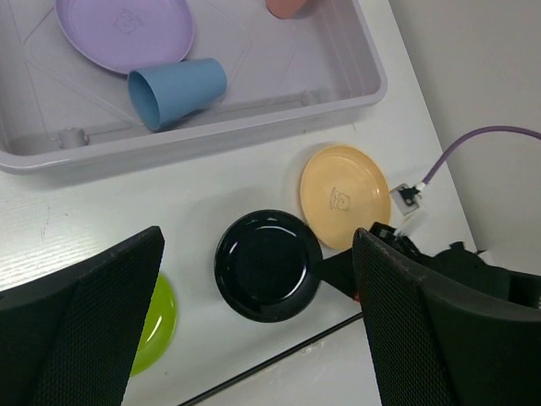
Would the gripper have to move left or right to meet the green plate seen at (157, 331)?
left
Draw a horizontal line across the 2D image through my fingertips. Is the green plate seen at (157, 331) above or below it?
below
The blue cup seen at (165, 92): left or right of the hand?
left
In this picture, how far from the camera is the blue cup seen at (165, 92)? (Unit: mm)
491
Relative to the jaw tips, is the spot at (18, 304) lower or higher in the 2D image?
lower
